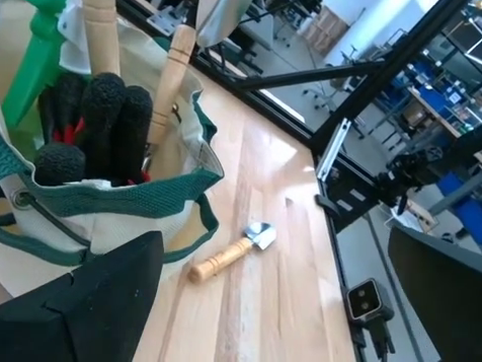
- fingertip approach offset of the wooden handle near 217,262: 18.2 centimetres
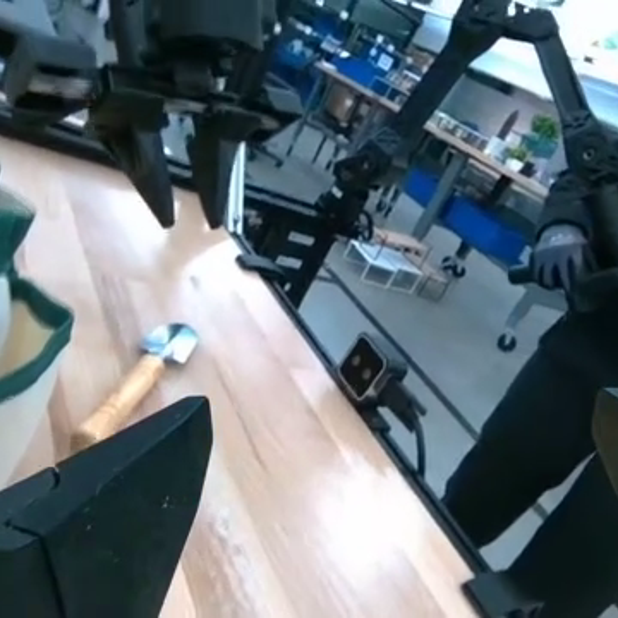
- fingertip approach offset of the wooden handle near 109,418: 16.9 centimetres
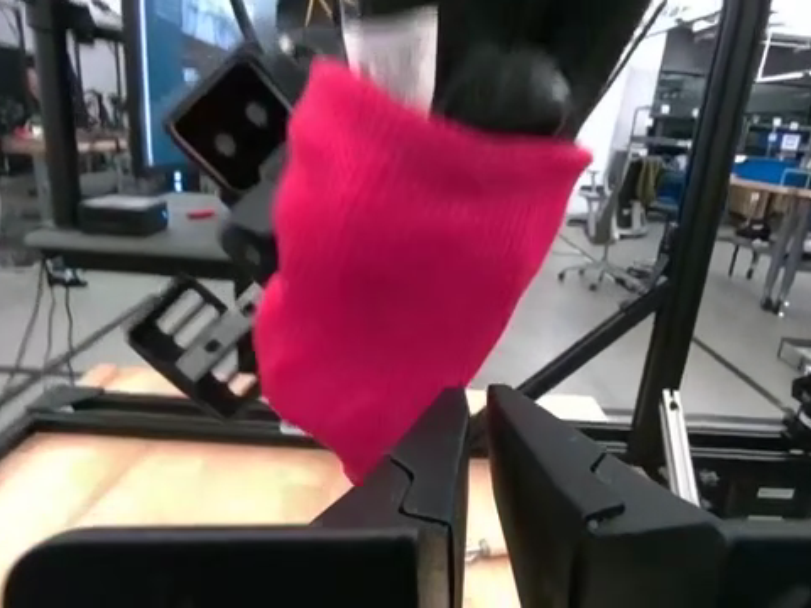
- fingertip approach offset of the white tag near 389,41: 2.1 centimetres
